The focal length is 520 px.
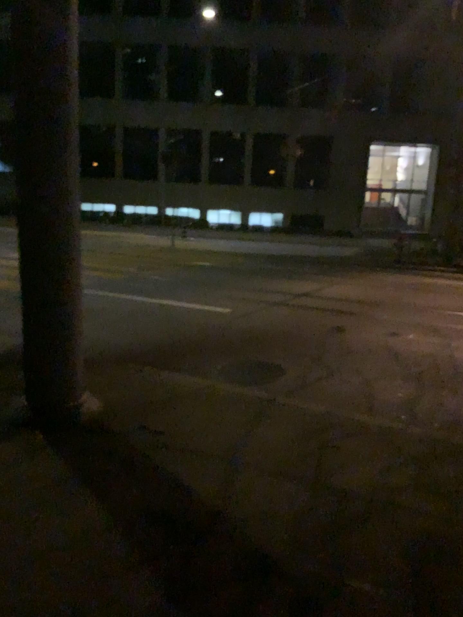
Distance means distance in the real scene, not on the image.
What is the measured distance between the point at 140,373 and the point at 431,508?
2.85 metres

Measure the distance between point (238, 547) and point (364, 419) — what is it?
1.95 metres

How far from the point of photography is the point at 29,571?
2.04 metres

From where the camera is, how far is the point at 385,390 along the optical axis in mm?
4738

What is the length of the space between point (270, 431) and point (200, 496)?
0.99 m

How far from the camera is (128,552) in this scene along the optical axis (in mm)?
2168

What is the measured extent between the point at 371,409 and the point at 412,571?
83.6 inches

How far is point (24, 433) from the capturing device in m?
3.37

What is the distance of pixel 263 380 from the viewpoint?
4699mm

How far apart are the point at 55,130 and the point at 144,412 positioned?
6.54ft

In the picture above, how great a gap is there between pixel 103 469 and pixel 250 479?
81 centimetres

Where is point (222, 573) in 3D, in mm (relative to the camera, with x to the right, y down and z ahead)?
(-35, 1082, 2066)

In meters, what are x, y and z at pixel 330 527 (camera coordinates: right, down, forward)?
(0.45, 1.02, 2.34)

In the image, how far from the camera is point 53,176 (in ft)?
10.8

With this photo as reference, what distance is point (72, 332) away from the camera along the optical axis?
358 cm

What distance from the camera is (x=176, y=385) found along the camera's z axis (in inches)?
173

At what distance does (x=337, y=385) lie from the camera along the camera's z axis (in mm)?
4754

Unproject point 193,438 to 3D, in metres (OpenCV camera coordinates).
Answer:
(-0.24, 0.87, 3.28)
